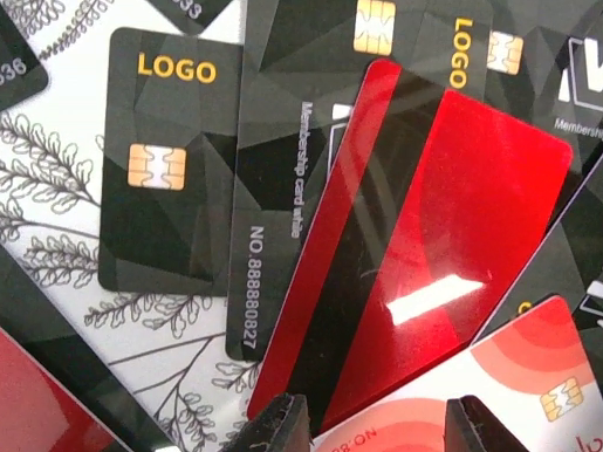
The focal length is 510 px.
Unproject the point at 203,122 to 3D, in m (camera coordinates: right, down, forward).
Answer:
(-0.020, -0.022, 0.110)

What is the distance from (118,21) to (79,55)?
10 mm

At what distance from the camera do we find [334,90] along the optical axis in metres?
0.111

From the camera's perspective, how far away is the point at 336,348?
0.115 metres

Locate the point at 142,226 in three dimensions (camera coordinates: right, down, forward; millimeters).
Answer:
(-33, 0, 111)

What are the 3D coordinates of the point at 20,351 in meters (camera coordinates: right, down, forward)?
(-0.056, 0.026, 0.110)

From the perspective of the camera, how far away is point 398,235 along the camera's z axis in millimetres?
114

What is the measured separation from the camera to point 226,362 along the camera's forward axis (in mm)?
115

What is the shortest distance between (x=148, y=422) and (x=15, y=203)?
53 millimetres

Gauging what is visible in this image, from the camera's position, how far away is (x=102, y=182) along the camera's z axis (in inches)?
4.31

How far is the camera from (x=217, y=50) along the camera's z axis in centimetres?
10.9

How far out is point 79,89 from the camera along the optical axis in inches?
4.23

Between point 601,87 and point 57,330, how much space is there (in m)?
0.136

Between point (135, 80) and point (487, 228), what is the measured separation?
0.083 metres

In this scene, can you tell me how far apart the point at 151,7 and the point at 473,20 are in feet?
0.228

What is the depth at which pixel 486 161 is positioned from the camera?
4.50 inches

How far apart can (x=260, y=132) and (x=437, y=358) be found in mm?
66

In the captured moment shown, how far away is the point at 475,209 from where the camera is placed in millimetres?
115
